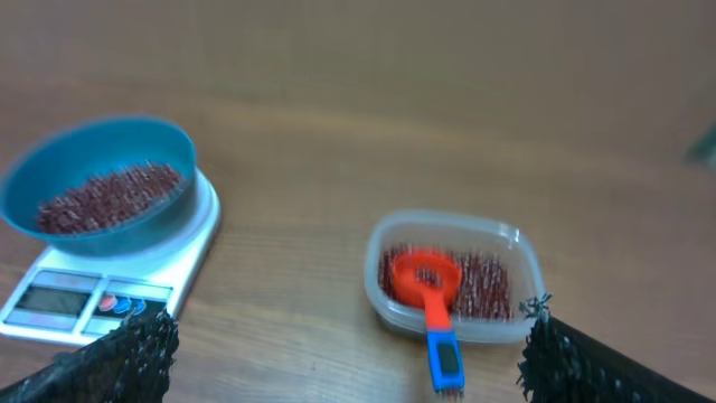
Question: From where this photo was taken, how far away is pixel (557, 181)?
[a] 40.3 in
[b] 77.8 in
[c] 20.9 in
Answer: c

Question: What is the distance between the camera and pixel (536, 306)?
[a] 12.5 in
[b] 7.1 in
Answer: a

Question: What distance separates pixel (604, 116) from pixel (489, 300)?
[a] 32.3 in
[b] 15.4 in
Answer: b

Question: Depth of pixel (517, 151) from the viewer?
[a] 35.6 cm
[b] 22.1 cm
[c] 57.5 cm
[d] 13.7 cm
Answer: c

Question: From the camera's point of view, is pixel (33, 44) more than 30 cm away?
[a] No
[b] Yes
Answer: b

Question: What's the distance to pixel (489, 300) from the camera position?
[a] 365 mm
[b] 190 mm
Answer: a

